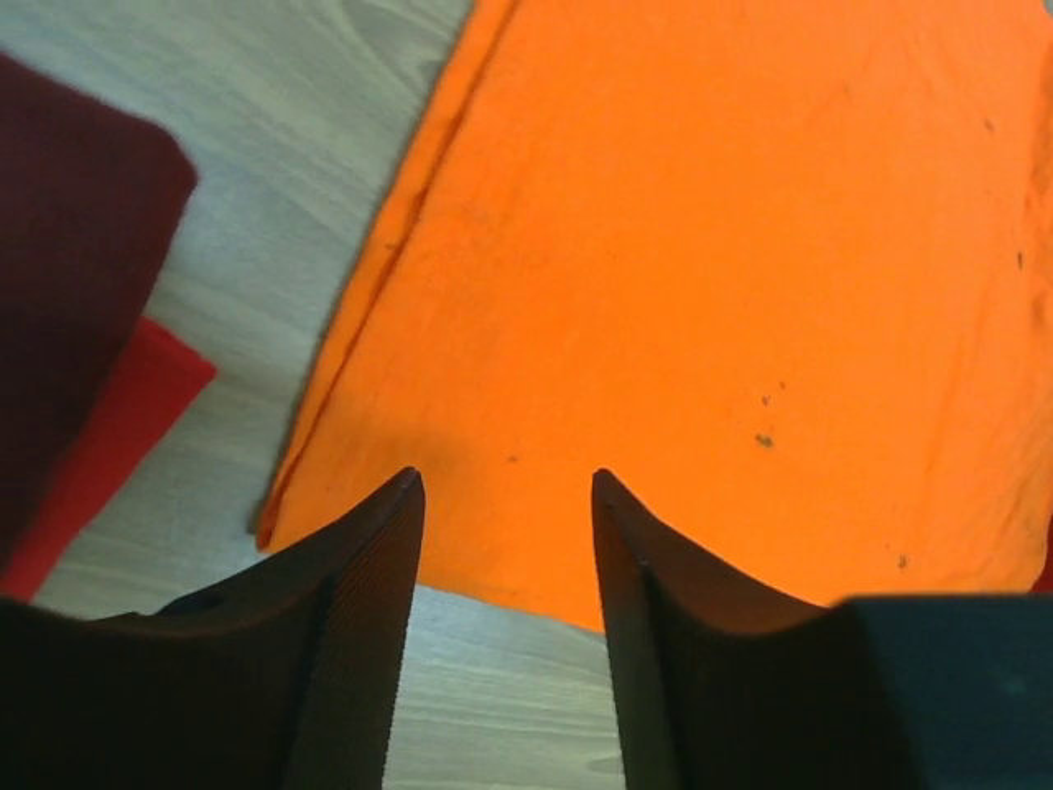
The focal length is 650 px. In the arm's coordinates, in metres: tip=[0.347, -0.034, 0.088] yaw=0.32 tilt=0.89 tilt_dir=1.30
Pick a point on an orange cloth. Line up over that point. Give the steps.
Orange cloth: pixel (718, 254)
Spot straight below the gripper: (382, 429)
Offset right in the picture ≈ 0.153 m
Offset up in the picture ≈ 0.060 m
Picture right, in the arm's axes = (cos(yaw), sin(yaw)) = (cos(0.32), sin(0.32)) = (0.949, 0.315)
Picture up, in the arm's axes = (-sin(yaw), cos(yaw)) = (-0.315, 0.949)
Move = offset right × picture right + offset up × picture up = 0.153 × (0.949, 0.315) + 0.060 × (-0.315, 0.949) = (0.126, 0.105) m
Goal = tip + move = (0.347, -0.034) + (0.126, 0.105) = (0.473, 0.071) m
Distance to move = √(0.126² + 0.105²) = 0.164 m
Lined up to begin with (within 0.02 m)? 0.164 ≥ 0.02, so no
